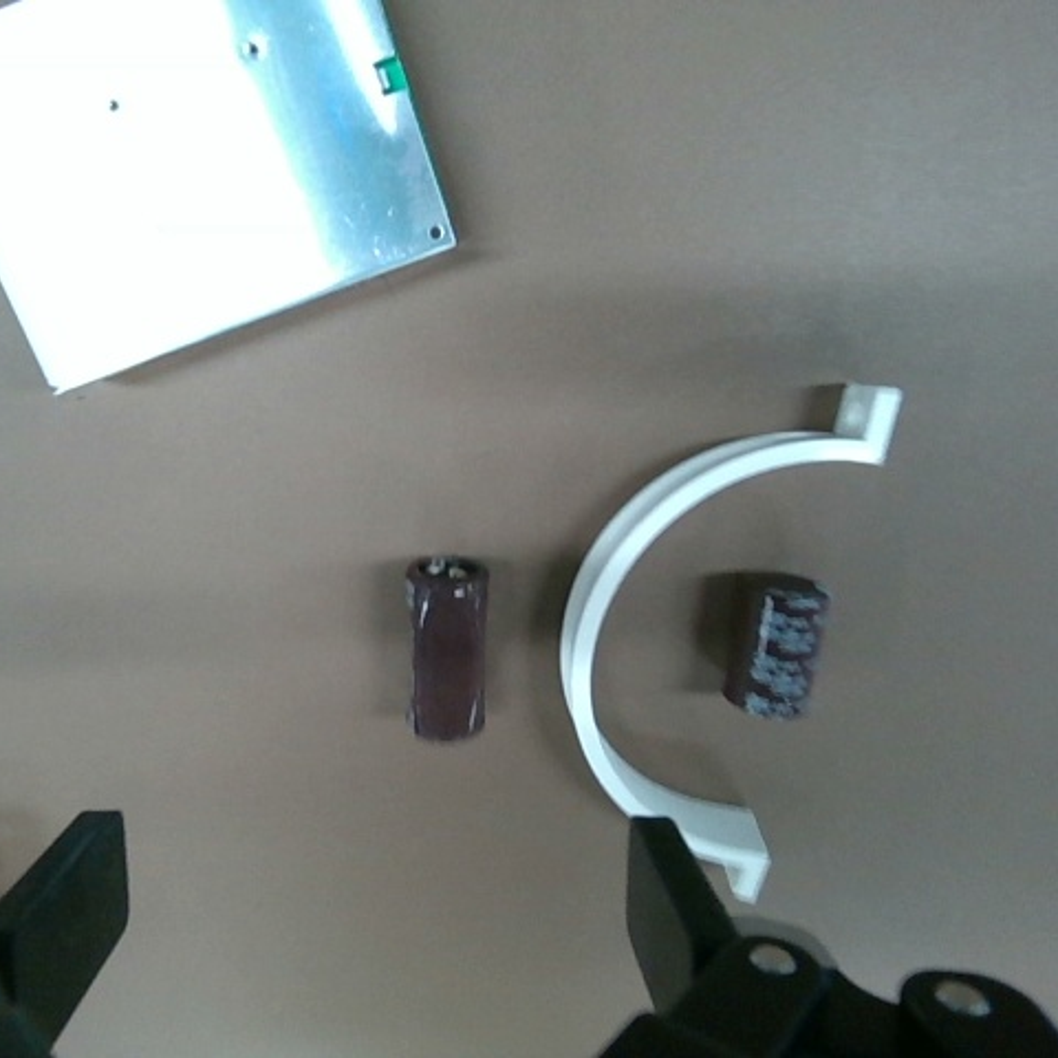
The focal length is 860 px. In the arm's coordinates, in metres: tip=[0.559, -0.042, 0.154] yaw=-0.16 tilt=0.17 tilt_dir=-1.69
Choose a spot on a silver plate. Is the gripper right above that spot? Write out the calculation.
Silver plate: pixel (181, 170)
Spot straight below the gripper: (398, 595)
Error right in the image ≈ -0.055 m
Error up in the image ≈ 0.142 m
Image right, in the arm's axes = (cos(yaw), sin(yaw)) = (cos(-0.16), sin(-0.16)) = (0.987, -0.159)
Image up, in the arm's axes = (-sin(yaw), cos(yaw)) = (0.159, 0.987)
Move = error right * image right + error up * image up = -0.055 * (0.987, -0.159) + 0.142 * (0.159, 0.987) = (-0.032, 0.149) m
New position = tip + move = (0.559, -0.042) + (-0.032, 0.149) = (0.527, 0.107) m
Distance to move = sqrt((-0.032)^2 + 0.149^2) = 0.152 m
Lined up (within 0.02 m)? 0.152 >= 0.02, so no
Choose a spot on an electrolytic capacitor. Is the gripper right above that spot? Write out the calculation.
Electrolytic capacitor: pixel (446, 585)
Spot straight below the gripper: (398, 595)
Error right in the image ≈ 0.017 m
Error up in the image ≈ 0.012 m
Image right, in the arm's axes = (cos(yaw), sin(yaw)) = (cos(-0.16), sin(-0.16)) = (0.987, -0.159)
Image up, in the arm's axes = (-sin(yaw), cos(yaw)) = (0.159, 0.987)
Move = error right * image right + error up * image up = 0.017 * (0.987, -0.159) + 0.012 * (0.159, 0.987) = (0.019, 0.009) m
New position = tip + move = (0.559, -0.042) + (0.019, 0.009) = (0.578, -0.033) m
Distance to move = sqrt(0.019^2 + 0.009^2) = 0.021 m
Lined up (within 0.02 m)? 0.021 >= 0.02, so no
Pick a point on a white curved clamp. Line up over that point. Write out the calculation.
White curved clamp: pixel (719, 832)
Spot straight below the gripper: (398, 595)
Error right in the image ≈ 0.121 m
Error up in the image ≈ -0.093 m
Image right, in the arm's axes = (cos(yaw), sin(yaw)) = (cos(-0.16), sin(-0.16)) = (0.987, -0.159)
Image up, in the arm's axes = (-sin(yaw), cos(yaw)) = (0.159, 0.987)
Move = error right * image right + error up * image up = 0.121 * (0.987, -0.159) + (-0.093) * (0.159, 0.987) = (0.105, -0.111) m
New position = tip + move = (0.559, -0.042) + (0.105, -0.111) = (0.664, -0.153) m
Distance to move = sqrt(0.105^2 + (-0.111)^2) = 0.153 m
Lined up already (within 0.02 m)? 0.153 >= 0.02, so no
